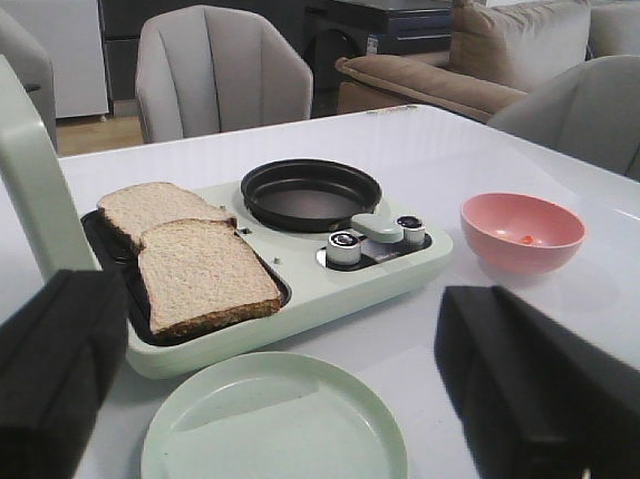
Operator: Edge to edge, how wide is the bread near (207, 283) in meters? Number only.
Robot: 0.101
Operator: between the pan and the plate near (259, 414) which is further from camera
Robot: pan
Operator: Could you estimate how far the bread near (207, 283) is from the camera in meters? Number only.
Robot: 0.464
